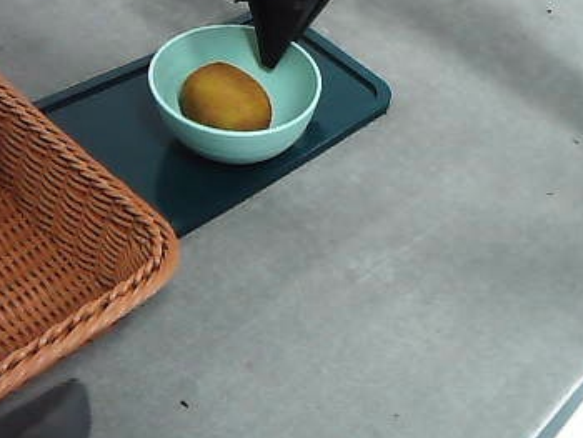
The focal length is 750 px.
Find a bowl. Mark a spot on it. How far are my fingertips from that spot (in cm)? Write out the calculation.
Where the fingertips would meet: pixel (378, 395), depth ≈ 12.3 cm
Bowl: pixel (290, 84), depth ≈ 57.9 cm
Ahead = object depth − fingertip depth = 57.9 − 12.3 = 45.6 cm
Right of the fingertips ≈ -6.4 cm
Down from the fingertips ≈ -13.0 cm
Distance = √(ahead² + right² + down²) = √(45.6² + (-6.4)² + (-13.0)²) = 47.8 cm
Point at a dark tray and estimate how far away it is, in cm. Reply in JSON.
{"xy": [105, 112], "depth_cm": 57.1}
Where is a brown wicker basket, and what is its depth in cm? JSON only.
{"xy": [17, 263], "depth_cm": 46.3}
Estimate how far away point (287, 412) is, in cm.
43.5
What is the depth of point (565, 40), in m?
0.746
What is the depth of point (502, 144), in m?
0.625
